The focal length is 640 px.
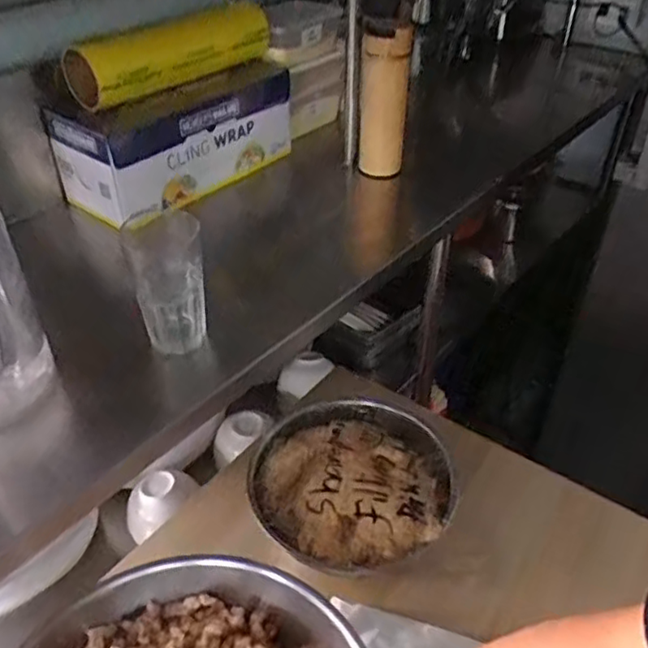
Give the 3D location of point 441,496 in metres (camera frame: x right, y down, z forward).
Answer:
(0.120, 0.177, 0.654)

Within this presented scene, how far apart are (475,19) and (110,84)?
3.096 feet

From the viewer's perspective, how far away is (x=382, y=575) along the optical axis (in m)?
0.66

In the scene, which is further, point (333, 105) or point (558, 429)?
point (558, 429)

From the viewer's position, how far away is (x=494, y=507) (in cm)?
69.9

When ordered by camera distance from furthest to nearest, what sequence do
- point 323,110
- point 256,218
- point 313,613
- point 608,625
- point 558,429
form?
1. point 558,429
2. point 323,110
3. point 256,218
4. point 313,613
5. point 608,625

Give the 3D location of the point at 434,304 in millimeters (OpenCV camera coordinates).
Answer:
(203, -35, 1166)

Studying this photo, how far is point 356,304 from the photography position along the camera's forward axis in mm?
1080

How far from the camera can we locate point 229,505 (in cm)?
71.6

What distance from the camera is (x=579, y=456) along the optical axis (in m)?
1.44

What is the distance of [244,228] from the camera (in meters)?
1.02

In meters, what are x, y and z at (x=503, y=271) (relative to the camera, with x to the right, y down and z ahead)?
(0.455, -0.133, 1.621)

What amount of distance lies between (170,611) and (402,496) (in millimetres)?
243

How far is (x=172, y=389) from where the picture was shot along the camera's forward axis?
0.75 m

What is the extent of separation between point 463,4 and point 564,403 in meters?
0.88

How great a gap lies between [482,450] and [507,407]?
683mm

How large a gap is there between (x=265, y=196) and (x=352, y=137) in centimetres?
16.8

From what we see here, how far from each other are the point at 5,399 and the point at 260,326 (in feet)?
1.69

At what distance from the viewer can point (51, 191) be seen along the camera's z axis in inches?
38.02

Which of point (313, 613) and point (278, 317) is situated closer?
point (313, 613)

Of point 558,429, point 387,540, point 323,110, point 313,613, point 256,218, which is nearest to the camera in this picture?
point 313,613

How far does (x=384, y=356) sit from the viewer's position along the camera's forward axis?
1.09 m
